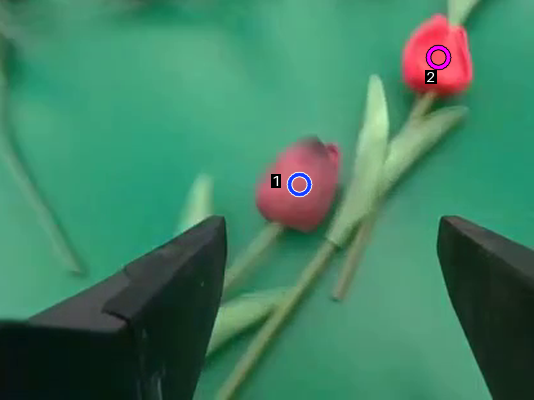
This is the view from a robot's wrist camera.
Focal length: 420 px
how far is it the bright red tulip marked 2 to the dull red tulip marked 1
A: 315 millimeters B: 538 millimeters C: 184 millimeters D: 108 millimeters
D: 108 millimeters
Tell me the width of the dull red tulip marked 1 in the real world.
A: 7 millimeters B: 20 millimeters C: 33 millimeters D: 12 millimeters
C: 33 millimeters
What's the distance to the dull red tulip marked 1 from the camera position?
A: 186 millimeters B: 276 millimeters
A: 186 millimeters
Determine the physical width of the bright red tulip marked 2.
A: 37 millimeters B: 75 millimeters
A: 37 millimeters
